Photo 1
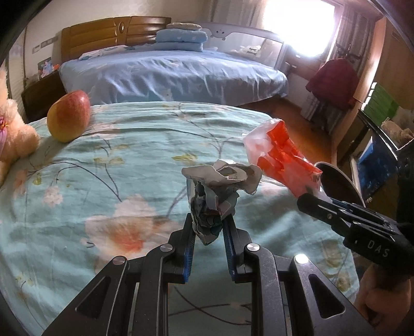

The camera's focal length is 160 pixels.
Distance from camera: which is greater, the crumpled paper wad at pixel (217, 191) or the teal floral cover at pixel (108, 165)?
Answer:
the teal floral cover
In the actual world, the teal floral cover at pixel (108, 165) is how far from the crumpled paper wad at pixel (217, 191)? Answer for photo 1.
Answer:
157 millimeters
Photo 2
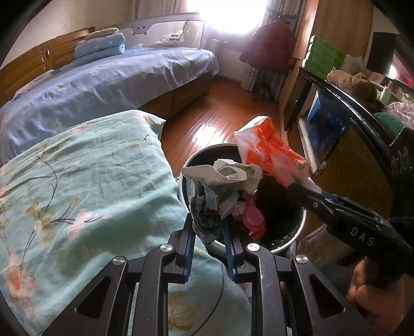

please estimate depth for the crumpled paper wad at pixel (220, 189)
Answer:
108 millimeters
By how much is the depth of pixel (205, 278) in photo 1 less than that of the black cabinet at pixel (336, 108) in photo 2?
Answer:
353 millimeters
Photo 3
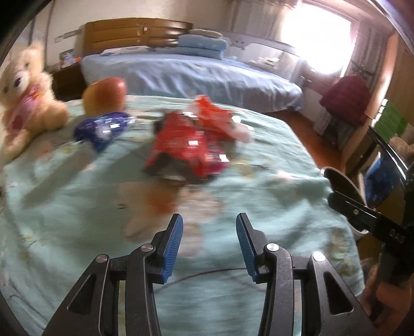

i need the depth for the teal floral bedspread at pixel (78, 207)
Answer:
133 millimeters
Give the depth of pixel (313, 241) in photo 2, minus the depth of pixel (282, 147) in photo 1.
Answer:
309 millimeters
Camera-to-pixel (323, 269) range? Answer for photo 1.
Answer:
131 millimeters
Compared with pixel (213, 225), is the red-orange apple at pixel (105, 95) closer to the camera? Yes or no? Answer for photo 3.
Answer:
no
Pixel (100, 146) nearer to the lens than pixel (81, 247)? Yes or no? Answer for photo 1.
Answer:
no
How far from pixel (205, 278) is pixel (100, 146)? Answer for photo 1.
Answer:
226 millimeters
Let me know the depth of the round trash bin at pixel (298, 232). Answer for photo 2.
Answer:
186 millimeters
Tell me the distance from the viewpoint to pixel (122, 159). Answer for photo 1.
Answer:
190 millimeters
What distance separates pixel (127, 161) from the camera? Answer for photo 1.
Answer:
189 millimeters
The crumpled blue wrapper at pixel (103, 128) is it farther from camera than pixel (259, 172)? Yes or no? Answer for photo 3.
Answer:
no
